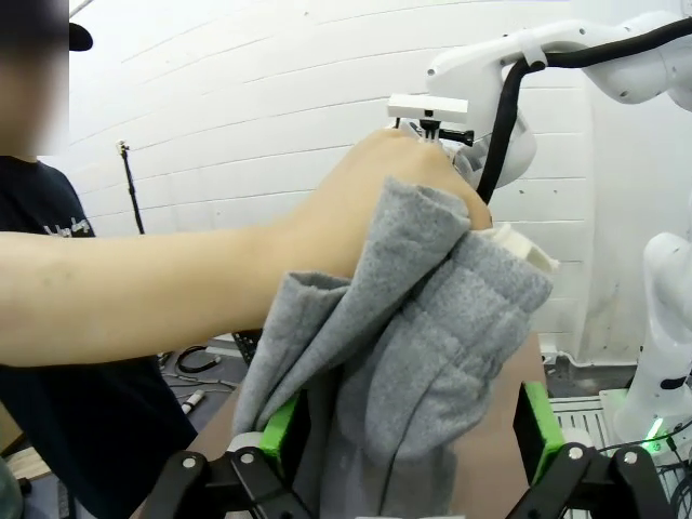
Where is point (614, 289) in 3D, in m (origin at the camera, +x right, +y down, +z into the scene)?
(1.245, 0.114, 1.503)

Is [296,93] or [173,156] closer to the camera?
[296,93]

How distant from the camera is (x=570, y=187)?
1.45 meters

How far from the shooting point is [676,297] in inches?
18.00

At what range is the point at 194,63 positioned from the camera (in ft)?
5.63

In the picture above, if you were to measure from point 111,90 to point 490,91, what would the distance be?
7.737 feet

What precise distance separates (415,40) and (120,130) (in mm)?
1769

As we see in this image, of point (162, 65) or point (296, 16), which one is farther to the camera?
point (162, 65)

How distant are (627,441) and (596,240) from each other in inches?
45.53

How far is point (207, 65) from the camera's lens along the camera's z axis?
1.70 meters

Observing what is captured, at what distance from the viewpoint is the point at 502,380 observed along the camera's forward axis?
65.9cm

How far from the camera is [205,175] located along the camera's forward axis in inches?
76.62

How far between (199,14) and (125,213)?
1.33 metres

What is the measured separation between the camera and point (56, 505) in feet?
3.96

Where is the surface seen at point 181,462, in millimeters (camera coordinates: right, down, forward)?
(-47, 56, 94)

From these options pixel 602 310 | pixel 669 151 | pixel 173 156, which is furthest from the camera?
pixel 173 156

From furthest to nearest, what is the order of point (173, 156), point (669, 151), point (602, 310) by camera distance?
point (173, 156)
point (602, 310)
point (669, 151)

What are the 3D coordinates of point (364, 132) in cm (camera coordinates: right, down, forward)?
(8.3, -57.2, 162.4)

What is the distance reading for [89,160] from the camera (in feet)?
7.12

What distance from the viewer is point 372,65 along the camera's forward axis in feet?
4.97

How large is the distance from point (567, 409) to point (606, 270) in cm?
108.5

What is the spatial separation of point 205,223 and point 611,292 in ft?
6.92
